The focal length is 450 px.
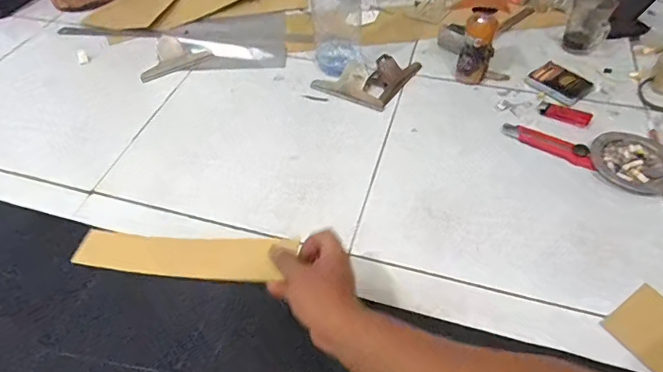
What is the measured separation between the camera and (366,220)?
61.4cm

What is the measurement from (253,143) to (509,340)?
0.461 m

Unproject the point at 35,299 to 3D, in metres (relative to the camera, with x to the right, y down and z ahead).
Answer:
(-0.368, 0.141, 0.556)

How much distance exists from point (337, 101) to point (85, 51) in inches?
20.87

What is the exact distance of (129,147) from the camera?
0.727 metres

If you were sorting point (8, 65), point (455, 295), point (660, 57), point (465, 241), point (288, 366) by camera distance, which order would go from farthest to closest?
point (8, 65) > point (660, 57) > point (465, 241) > point (455, 295) > point (288, 366)

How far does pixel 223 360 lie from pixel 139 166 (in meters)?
0.350

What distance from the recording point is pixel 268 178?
67.8cm

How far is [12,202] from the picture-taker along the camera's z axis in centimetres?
65.8

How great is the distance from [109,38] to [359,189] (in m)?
0.645

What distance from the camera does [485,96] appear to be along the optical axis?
0.772m

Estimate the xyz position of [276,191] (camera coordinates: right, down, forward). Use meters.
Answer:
(-0.082, 0.008, 0.665)

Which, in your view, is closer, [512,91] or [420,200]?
[420,200]

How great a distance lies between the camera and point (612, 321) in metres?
0.508

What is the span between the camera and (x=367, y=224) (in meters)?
0.612

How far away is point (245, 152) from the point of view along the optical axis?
0.712 metres

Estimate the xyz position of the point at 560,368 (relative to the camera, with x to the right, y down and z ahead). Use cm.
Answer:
(15.4, 12.3, 30.1)

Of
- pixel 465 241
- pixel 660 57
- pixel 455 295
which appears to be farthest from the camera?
pixel 660 57

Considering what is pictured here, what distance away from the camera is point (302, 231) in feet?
2.018

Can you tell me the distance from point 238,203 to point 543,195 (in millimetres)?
436

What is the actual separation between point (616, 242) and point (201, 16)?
0.898 metres

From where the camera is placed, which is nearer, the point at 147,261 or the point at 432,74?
the point at 147,261

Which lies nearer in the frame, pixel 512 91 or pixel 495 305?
pixel 495 305
